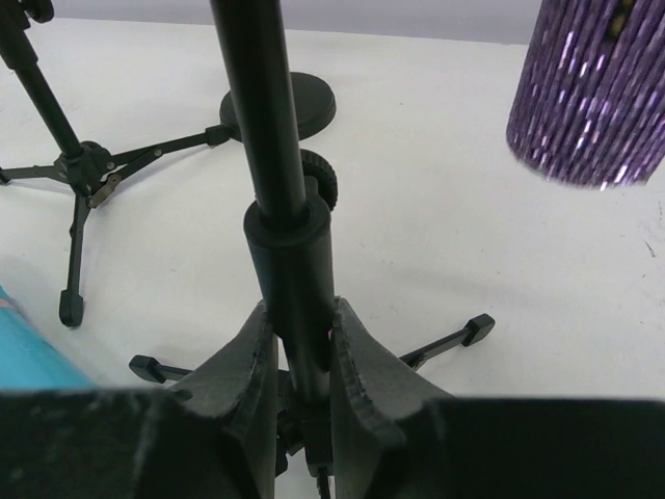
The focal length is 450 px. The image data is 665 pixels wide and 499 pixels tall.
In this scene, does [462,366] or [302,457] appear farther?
[462,366]

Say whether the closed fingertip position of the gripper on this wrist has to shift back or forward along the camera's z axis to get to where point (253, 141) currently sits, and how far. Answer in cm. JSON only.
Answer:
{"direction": "back", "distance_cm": 7.0}

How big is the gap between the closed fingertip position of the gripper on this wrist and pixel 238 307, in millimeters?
136

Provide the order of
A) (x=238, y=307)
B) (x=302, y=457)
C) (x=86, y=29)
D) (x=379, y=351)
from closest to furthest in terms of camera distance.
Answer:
(x=379, y=351) → (x=302, y=457) → (x=238, y=307) → (x=86, y=29)

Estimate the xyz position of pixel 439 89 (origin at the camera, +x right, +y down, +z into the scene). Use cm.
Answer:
(10.2, -15.5, 43.9)

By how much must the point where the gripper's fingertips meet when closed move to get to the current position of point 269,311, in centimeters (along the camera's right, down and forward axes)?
(-0.6, -0.3, -3.8)

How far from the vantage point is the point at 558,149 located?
11.7cm

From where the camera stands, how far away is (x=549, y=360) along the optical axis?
241 mm

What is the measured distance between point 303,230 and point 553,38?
71mm

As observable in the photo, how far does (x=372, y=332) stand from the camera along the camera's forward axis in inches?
10.15

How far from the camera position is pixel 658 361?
237mm

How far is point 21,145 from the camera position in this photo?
419 mm

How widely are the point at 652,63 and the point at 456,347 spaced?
0.582ft

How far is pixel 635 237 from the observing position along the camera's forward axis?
29.6cm

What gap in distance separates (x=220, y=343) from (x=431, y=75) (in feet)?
1.154

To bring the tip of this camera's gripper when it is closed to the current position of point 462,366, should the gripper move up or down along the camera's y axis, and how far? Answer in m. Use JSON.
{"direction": "down", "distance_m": 0.044}

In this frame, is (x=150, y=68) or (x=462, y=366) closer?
(x=462, y=366)

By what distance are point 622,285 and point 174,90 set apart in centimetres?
44.2

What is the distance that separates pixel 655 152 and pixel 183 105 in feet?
1.402

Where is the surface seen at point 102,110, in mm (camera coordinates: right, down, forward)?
(-244, -146, 454)

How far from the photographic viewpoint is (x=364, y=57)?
1.631 ft

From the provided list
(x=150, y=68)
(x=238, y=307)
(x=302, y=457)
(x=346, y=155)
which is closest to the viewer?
(x=302, y=457)

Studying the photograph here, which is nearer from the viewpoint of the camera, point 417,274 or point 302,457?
point 302,457

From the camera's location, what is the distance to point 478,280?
0.279 m

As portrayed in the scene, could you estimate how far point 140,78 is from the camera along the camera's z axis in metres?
0.497

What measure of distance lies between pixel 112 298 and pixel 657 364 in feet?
1.039

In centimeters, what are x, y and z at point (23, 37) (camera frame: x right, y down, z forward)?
(-18.5, -12.7, 25.5)
